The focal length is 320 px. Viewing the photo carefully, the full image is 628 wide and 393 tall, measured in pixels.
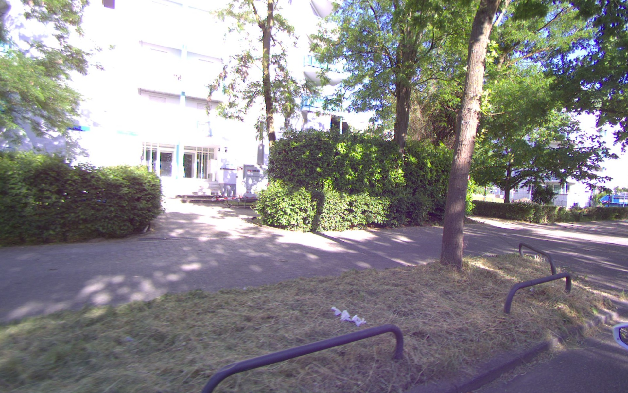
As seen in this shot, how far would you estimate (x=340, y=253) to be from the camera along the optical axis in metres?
6.55

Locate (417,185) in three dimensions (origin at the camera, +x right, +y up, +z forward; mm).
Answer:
(3887, 512, 12406)

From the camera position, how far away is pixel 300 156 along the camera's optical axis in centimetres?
1009

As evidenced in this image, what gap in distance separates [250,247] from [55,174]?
384cm

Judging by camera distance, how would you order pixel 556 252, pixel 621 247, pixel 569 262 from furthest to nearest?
pixel 621 247
pixel 556 252
pixel 569 262

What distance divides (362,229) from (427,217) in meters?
4.23

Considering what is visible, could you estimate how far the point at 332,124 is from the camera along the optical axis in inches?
427

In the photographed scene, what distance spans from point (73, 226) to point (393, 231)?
25.9ft

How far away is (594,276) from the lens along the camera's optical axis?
6.16 meters

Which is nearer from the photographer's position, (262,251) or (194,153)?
(262,251)

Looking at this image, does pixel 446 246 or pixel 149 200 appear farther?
pixel 149 200

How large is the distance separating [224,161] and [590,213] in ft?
79.5

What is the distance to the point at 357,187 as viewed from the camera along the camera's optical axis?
1062 cm

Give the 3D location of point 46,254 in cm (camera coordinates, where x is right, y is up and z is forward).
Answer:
(-445, -88, 530)

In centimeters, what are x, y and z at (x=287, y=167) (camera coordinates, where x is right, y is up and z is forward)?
(-90, 95, 1025)

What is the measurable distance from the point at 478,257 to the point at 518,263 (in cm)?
84

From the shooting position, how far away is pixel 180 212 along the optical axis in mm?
12069

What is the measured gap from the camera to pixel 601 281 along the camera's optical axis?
19.3ft

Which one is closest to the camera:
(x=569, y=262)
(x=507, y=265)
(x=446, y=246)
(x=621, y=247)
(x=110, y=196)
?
(x=446, y=246)

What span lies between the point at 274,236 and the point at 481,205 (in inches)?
598

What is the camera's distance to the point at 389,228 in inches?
403

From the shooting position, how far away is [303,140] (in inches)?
406

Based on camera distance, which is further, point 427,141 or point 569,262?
point 427,141
